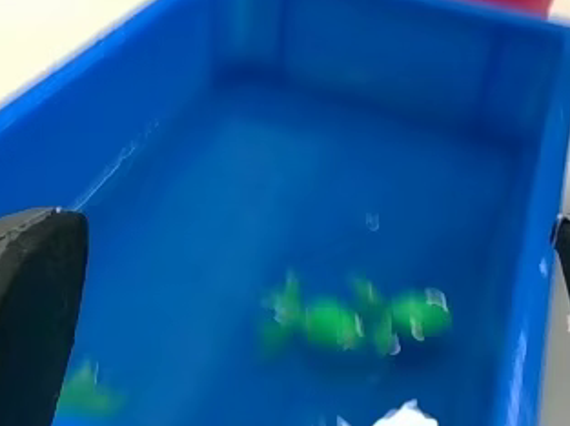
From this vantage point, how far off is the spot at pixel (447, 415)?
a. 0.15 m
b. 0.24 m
b. 0.24 m
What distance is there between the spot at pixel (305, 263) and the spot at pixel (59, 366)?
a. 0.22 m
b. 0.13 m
a. 0.22 m
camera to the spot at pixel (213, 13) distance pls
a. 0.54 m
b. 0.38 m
b. 0.38 m
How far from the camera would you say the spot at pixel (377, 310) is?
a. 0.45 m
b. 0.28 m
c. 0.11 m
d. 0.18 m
b. 0.28 m
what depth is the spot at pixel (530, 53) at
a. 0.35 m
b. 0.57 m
a. 0.35 m
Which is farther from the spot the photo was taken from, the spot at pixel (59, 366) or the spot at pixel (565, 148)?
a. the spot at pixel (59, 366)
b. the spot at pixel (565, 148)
b. the spot at pixel (565, 148)
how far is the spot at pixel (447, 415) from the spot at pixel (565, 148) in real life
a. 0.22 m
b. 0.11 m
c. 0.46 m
b. 0.11 m
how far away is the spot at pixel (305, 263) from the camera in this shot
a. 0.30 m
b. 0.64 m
a. 0.30 m
